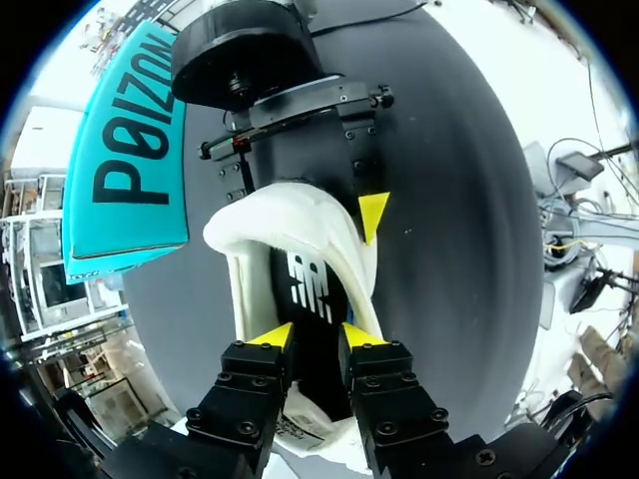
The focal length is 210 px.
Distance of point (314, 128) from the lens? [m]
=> 0.177 metres from the camera.
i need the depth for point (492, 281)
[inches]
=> I'd estimate 5.6 inches.
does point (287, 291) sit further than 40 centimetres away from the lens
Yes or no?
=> No
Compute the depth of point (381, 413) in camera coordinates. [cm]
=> 5.1 centimetres.
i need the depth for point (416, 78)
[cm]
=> 14.5 centimetres or so.
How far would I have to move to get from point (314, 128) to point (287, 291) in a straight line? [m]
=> Roughly 0.148 metres in a straight line.
